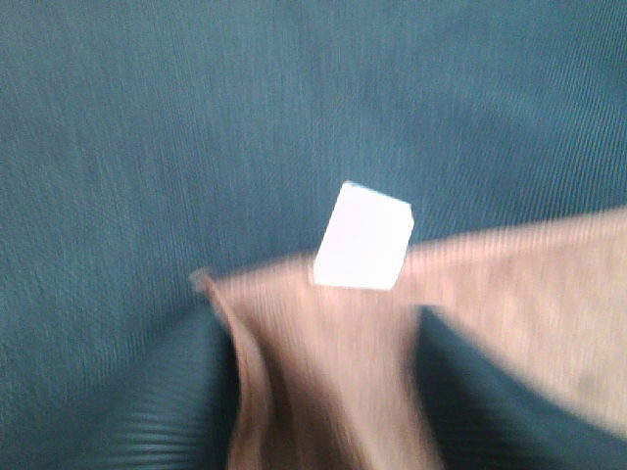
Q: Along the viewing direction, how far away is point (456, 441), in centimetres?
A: 8.4 cm
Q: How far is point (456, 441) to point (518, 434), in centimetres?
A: 1.9 cm
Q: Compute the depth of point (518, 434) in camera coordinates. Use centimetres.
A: 6.7 cm
